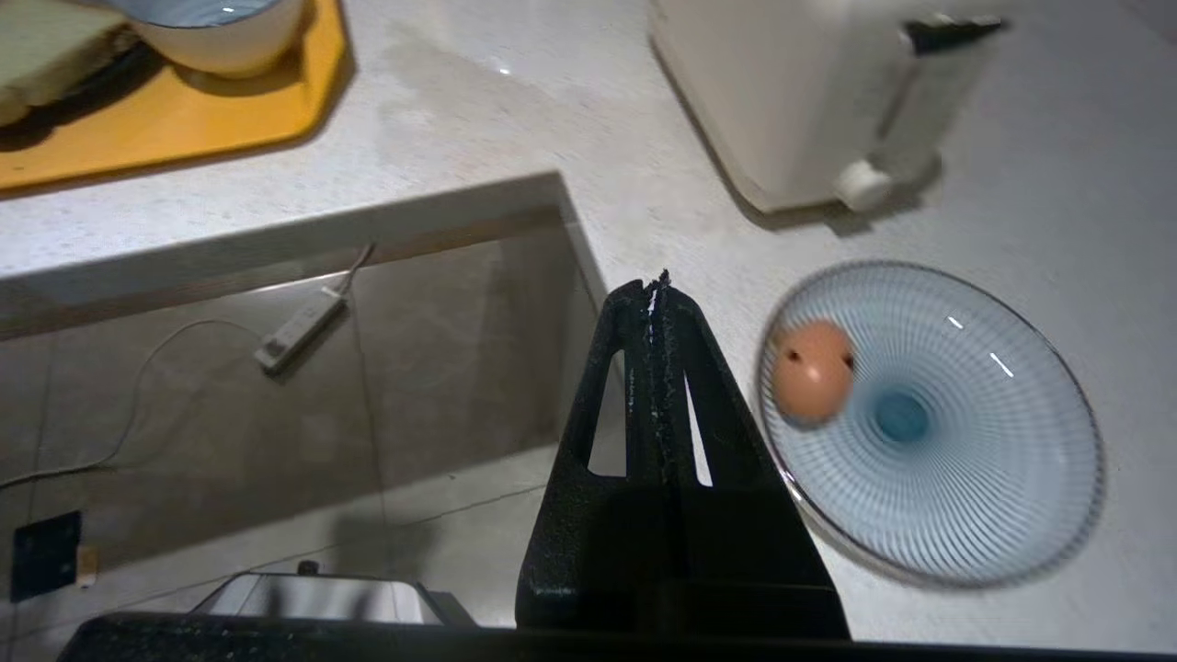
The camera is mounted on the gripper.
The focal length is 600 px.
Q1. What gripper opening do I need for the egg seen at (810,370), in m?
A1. 0.041

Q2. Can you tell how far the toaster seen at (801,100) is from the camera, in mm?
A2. 315

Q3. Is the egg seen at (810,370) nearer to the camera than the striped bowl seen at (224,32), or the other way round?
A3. egg

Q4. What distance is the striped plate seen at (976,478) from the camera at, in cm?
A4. 31.5

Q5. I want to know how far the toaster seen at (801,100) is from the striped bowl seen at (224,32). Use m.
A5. 0.363

